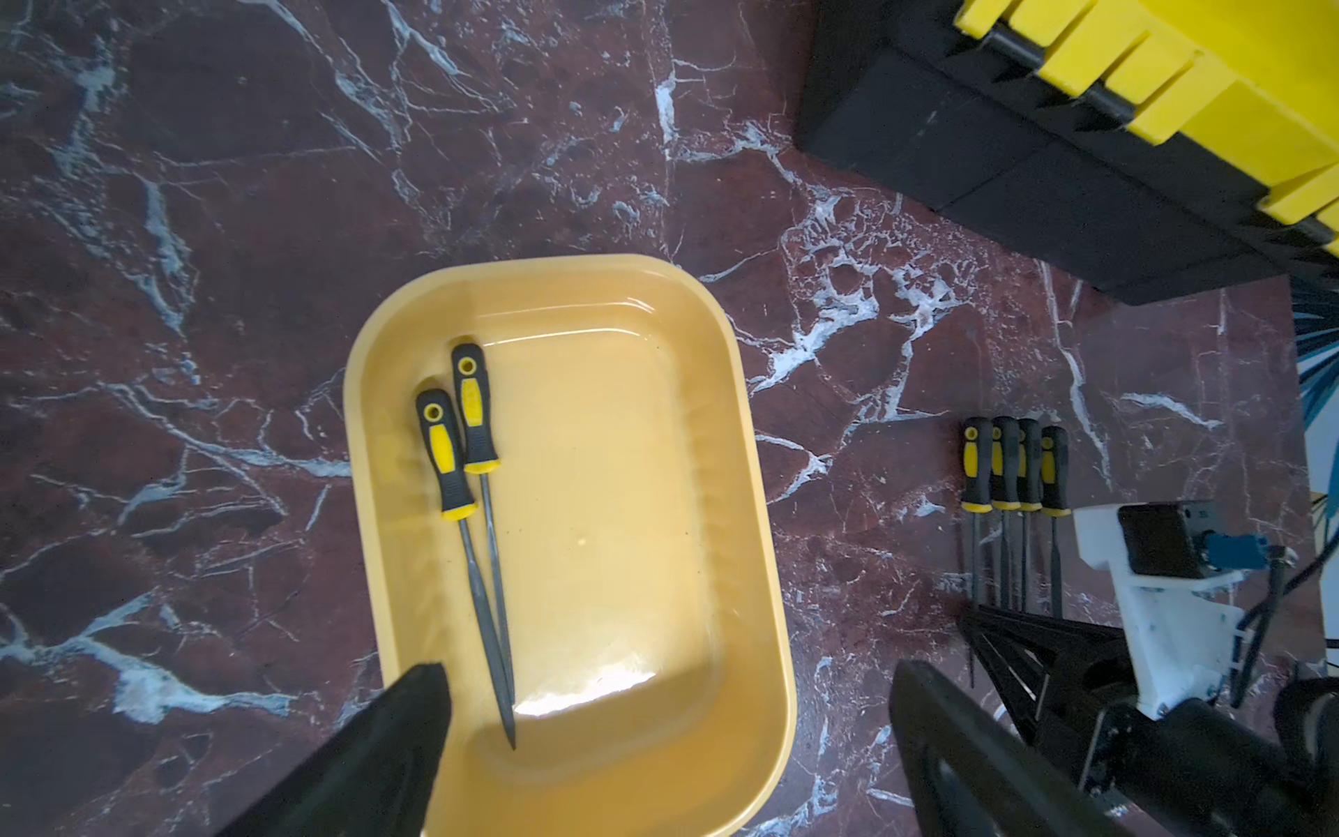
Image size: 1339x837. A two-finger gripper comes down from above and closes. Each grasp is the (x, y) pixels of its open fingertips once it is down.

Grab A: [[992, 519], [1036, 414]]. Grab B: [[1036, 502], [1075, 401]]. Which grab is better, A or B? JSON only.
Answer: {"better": "A", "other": "finger_hits_object"}

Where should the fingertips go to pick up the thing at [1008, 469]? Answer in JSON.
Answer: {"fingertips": [[1006, 524], [1011, 405]]}

